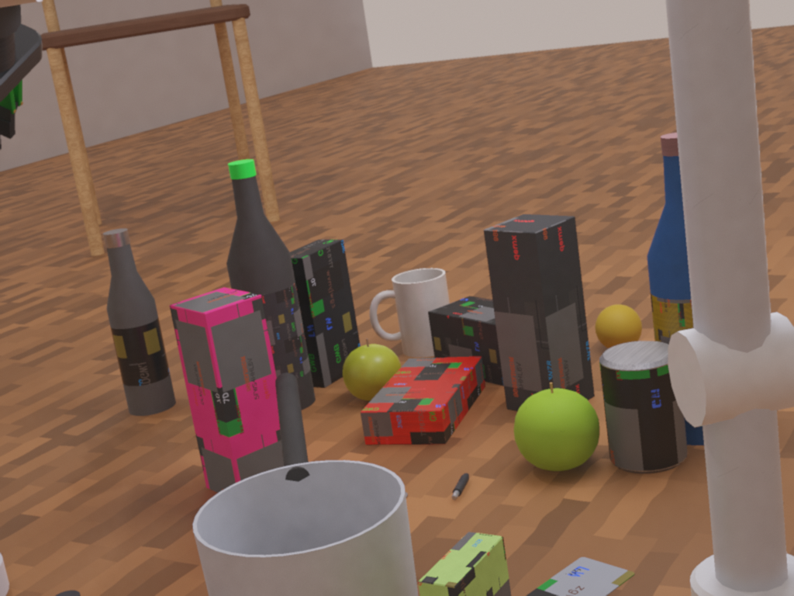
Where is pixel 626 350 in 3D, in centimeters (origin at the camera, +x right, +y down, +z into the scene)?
(21.9, 5.0, 115.9)

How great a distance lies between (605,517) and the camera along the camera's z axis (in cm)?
107.4

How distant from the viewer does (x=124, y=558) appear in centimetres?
113.7

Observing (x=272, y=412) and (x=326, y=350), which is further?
(x=326, y=350)

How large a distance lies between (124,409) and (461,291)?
0.565 m

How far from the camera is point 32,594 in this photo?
1094 millimetres

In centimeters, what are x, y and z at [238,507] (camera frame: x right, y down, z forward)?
(-13.4, 17.7, 102.5)

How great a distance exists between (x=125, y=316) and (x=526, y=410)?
564mm

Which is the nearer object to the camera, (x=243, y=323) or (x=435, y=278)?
(x=243, y=323)

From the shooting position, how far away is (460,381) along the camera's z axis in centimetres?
135.5

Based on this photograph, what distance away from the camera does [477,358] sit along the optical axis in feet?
4.672

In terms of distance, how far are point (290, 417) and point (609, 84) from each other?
3219 mm

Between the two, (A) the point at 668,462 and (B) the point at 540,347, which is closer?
(A) the point at 668,462

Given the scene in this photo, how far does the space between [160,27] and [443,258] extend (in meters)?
0.843

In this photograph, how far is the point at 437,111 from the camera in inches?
161.05

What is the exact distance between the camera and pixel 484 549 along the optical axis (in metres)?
0.864

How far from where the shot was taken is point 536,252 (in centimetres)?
126.2

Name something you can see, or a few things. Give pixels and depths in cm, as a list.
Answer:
- can (641, 408): 112.5 cm
- mug (413, 309): 156.5 cm
